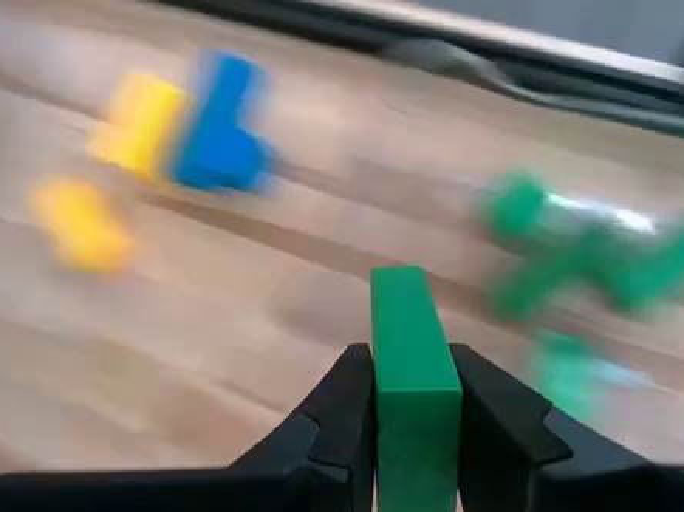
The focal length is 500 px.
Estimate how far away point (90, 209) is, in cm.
32.6
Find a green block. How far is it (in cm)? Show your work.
Position in the image: (417, 384)
Edge pixels: (377, 395), (461, 393)
Size in pixels = √((461 - 377)² + (395 - 393)²) = 84 px
Actual size ≈ 1.4 cm
Depth = focal length × actual size / size in pixels = 500 × 1.4 / 84 = 8.3 cm
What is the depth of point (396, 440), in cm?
8.7
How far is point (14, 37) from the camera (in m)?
0.38
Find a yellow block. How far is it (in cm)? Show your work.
Position in the image: (132, 141)
Edge pixels: (122, 166), (159, 79)
Size in pixels = √((159 - 122)² + (166 - 79)²) = 95 px
Actual size ≈ 6.1 cm
Depth = focal length × actual size / size in pixels = 500 × 6.1 / 95 = 32.1 cm
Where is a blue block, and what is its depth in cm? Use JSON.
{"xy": [222, 160], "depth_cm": 30.1}
